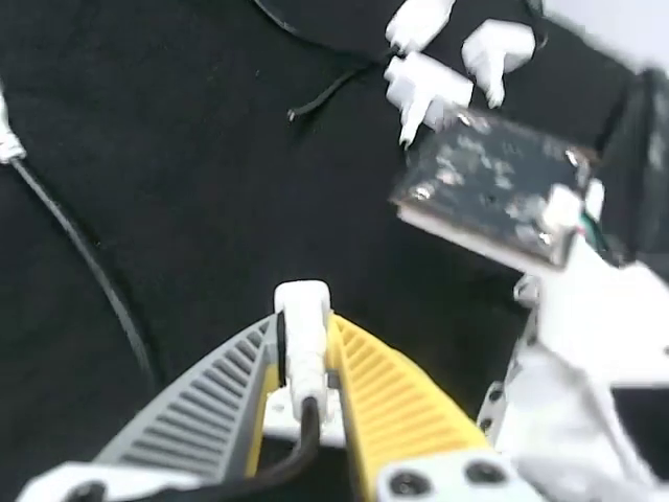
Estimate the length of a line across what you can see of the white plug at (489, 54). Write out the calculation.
Actual size ≈ 4.6 cm
Opposite edges: (466, 39), (513, 69)
Size in pixels = √((513 − 466)² + (69 − 39)²) = 56 px
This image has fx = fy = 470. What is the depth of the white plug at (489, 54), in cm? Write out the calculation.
Distance = focal length × actual size / size in pixels = 470 × 4.6 / 56 = 38.6 cm
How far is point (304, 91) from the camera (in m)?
0.29
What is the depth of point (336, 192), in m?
0.28
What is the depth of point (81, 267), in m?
0.21
